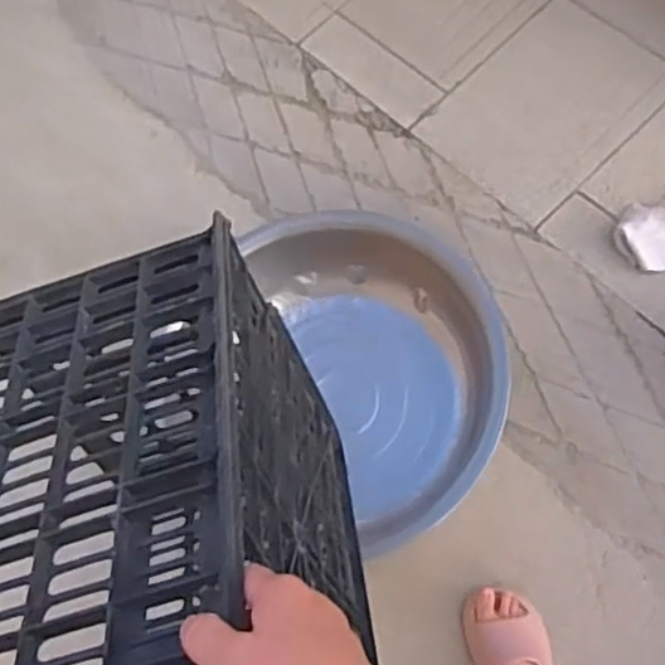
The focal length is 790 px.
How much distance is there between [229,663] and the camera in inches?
13.65

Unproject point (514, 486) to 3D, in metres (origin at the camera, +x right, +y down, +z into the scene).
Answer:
(0.301, 0.256, 1.287)

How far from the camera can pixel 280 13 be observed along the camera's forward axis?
5.490ft

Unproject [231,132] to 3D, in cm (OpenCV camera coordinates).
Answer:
(-20.7, -40.8, 164.2)

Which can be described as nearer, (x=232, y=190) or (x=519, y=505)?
(x=519, y=505)

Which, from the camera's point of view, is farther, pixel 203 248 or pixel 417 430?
pixel 417 430

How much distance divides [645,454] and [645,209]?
1.393 ft

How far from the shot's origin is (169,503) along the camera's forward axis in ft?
1.541

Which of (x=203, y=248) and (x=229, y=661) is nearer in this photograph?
(x=229, y=661)

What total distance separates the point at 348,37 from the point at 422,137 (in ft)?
0.947

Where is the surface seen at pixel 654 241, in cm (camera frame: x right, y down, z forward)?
(55.0, -15.6, 133.9)

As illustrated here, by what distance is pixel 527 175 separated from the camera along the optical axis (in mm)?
1449

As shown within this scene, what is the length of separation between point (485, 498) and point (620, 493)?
0.215 meters

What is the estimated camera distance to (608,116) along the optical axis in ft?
4.846

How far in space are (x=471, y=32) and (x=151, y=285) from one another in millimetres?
1187

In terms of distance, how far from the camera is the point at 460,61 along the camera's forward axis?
5.160 feet

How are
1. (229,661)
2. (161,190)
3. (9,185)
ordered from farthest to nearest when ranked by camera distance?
1. (9,185)
2. (161,190)
3. (229,661)

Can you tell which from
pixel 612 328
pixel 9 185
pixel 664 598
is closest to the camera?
pixel 664 598

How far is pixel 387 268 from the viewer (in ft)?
4.711

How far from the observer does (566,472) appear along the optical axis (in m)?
1.277

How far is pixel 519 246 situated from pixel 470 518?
1.584 feet

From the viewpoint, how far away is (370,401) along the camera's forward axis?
141.2 cm

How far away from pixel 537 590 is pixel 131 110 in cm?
129.7
